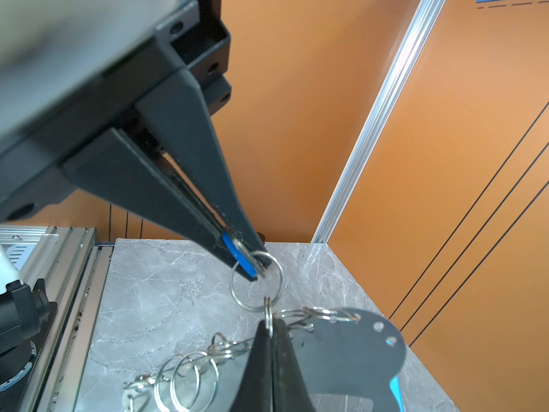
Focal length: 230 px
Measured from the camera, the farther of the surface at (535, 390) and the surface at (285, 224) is the surface at (285, 224).
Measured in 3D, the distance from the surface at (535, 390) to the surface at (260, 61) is 32.2in.
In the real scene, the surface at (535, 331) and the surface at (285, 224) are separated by 24.1in, point to point.
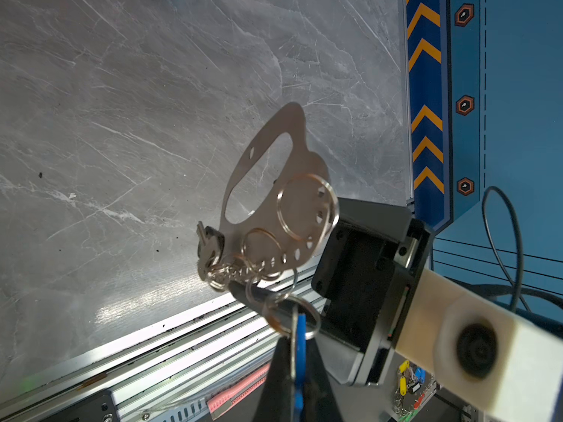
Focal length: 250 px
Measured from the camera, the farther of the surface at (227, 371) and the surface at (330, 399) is the surface at (227, 371).
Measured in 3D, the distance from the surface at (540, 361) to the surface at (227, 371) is 19.2in.
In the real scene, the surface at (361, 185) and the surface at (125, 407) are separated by 22.6in, point to point.
